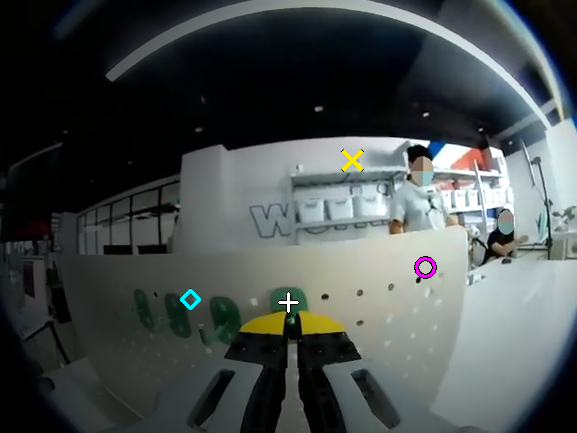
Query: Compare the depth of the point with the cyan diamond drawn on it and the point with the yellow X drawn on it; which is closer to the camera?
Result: point with the cyan diamond drawn on it
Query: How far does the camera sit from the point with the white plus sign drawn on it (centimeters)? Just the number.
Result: 12.7
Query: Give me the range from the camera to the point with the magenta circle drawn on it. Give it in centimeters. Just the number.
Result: 12.6
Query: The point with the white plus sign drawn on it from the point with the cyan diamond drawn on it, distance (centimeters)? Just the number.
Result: 8.6
